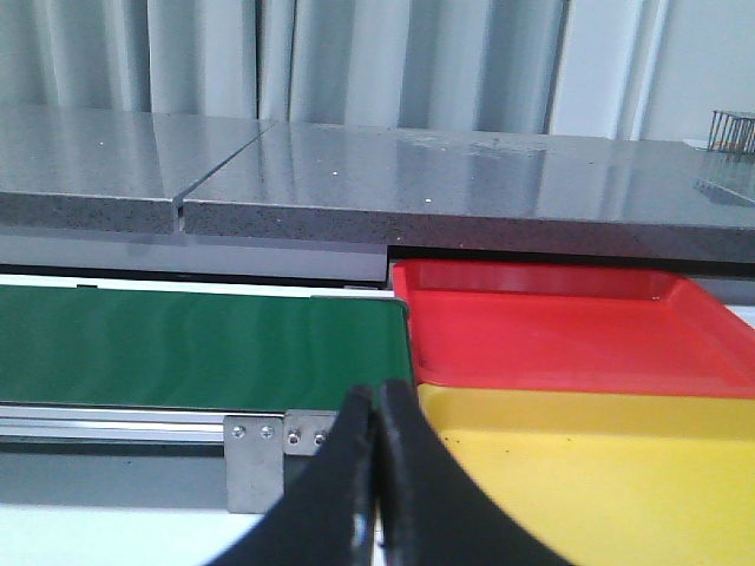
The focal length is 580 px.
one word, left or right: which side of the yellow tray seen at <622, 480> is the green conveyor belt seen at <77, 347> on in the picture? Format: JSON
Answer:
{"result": "left"}
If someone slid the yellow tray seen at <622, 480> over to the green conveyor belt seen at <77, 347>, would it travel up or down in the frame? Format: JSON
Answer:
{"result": "up"}
